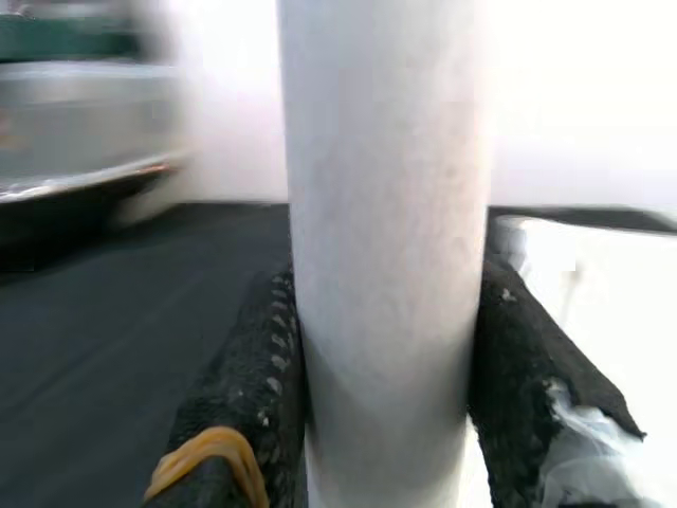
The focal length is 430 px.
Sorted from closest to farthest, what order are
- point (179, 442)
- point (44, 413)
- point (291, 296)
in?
point (179, 442)
point (291, 296)
point (44, 413)

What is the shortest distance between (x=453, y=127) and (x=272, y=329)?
4.0 cm

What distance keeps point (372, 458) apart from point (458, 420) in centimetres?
1.7

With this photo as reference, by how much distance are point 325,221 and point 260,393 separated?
0.025 metres

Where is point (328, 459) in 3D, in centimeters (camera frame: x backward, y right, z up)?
(-7.9, -0.2, -3.9)

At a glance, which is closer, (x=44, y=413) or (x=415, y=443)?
(x=415, y=443)

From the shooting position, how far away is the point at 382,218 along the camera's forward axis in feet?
0.193

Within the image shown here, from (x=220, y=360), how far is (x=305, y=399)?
20mm

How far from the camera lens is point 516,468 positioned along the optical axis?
60mm

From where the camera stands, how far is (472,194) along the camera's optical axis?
6.1cm

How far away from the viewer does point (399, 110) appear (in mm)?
56

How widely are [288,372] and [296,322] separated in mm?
11

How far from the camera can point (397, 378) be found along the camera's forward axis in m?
0.067

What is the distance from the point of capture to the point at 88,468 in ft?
0.812

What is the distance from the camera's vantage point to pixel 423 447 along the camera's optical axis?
0.244ft

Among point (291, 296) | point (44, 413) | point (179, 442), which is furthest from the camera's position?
point (44, 413)

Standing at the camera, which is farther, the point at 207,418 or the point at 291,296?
the point at 291,296

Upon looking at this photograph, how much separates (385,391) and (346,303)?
0.016 metres

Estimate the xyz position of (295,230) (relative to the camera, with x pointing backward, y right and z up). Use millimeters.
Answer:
(-68, -7, 3)

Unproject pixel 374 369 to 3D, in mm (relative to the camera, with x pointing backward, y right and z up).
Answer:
(-67, 6, -19)

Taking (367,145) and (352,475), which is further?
(352,475)

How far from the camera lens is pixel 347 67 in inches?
2.17

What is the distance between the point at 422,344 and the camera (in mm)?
66
